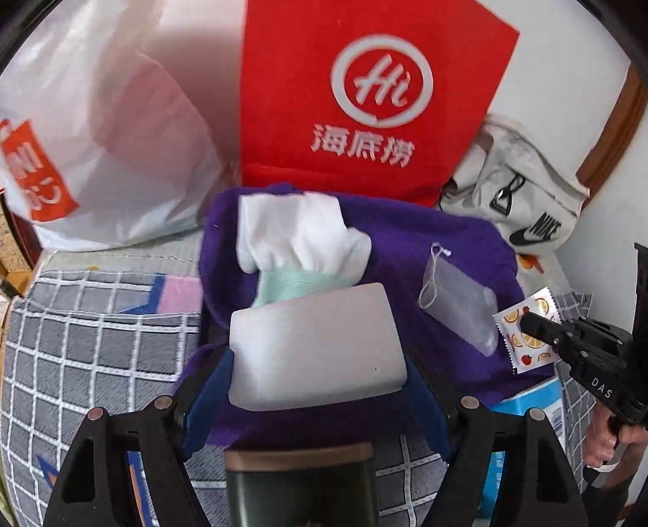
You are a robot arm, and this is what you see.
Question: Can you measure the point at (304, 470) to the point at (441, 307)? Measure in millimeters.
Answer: 195 mm.

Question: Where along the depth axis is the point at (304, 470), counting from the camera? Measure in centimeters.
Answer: 9.5 cm.

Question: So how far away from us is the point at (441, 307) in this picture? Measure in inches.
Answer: 9.2 in.

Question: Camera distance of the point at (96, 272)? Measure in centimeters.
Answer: 17.8 cm.

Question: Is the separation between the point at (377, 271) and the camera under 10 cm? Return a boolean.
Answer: False

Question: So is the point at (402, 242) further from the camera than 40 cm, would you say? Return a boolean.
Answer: False

